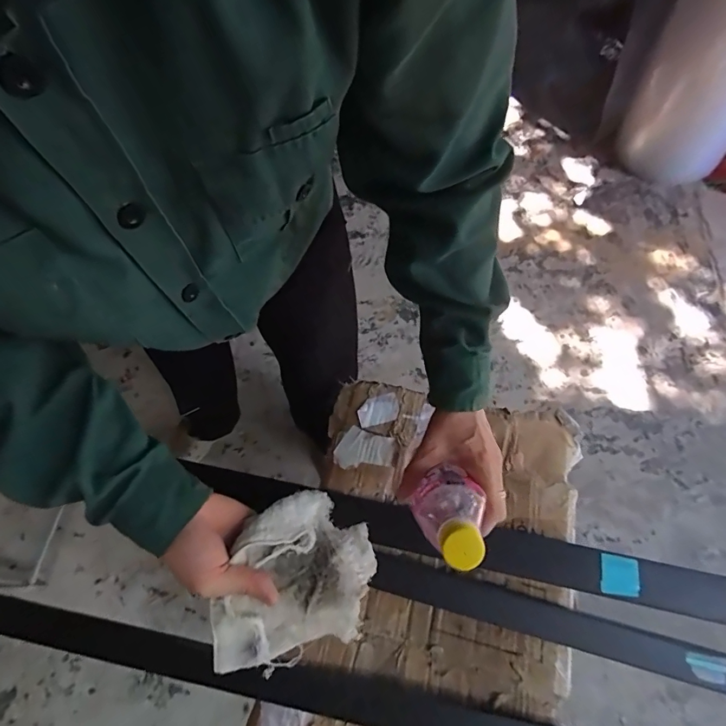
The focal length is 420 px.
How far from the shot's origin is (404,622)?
0.501 meters

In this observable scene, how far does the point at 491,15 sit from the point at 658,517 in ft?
4.049

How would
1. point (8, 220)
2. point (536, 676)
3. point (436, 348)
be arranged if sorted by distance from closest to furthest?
point (8, 220)
point (436, 348)
point (536, 676)

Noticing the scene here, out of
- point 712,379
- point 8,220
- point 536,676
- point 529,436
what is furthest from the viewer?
point 712,379

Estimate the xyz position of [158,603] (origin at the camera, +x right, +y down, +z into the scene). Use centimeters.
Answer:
(-51.8, 60.9, 106.3)

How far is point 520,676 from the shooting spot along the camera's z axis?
0.465 metres

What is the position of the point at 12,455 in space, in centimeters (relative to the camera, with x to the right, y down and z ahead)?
(-23.0, 6.0, 27.5)

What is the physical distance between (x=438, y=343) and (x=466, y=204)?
0.123 metres

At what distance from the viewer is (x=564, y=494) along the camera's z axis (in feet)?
1.784

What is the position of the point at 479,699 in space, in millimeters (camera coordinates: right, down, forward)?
(128, 370, 461)

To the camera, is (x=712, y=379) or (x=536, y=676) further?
(x=712, y=379)

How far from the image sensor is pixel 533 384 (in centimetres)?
124.3

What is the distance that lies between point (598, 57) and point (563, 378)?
1758mm

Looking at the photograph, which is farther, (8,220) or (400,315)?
(400,315)

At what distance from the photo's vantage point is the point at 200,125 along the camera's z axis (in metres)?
0.202

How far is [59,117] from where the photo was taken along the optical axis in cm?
17.4

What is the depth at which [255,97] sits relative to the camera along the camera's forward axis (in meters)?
0.192

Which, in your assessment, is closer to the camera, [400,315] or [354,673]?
[354,673]

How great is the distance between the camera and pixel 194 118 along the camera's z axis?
0.198 m

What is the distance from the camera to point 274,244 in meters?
0.374

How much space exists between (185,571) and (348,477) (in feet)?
0.930

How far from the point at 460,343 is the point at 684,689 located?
1.096m

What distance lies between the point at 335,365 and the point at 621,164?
1579mm
